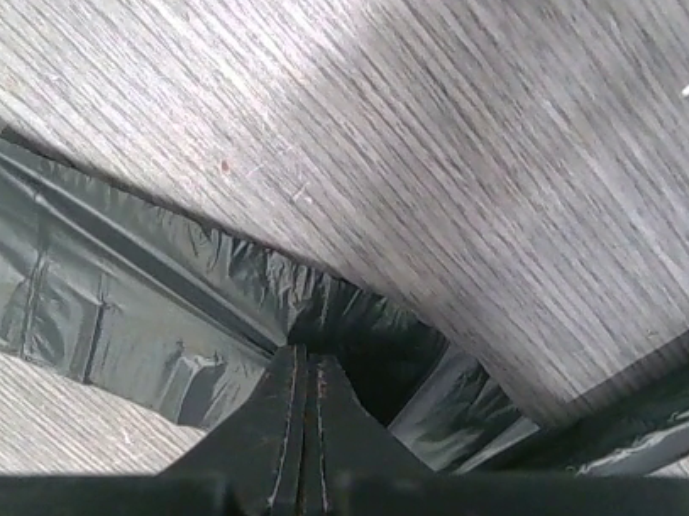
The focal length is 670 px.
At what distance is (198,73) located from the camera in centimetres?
12.4

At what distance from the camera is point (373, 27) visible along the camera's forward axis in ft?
0.39

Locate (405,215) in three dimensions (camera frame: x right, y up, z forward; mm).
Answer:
(12, 8, 132)

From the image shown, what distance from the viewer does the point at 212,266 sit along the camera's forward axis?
0.14 metres

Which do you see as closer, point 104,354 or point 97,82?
point 97,82

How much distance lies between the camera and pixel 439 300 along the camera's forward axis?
0.457ft

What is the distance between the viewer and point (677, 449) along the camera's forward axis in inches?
5.39

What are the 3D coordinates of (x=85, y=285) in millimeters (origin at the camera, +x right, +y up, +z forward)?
(-58, -6, 145)

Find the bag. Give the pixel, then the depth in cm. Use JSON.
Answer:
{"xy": [78, 290], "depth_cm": 14.5}

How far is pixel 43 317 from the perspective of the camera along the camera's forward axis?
5.88 inches

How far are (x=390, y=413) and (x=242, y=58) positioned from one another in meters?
0.08

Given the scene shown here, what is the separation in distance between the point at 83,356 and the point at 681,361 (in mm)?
133

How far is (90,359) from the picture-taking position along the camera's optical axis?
0.15 m

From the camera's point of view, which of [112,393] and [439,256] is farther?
[112,393]

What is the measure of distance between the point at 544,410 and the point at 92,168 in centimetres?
11.1

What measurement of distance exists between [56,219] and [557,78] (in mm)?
103

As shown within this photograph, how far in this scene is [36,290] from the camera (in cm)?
14.6

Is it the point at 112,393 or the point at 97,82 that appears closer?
the point at 97,82
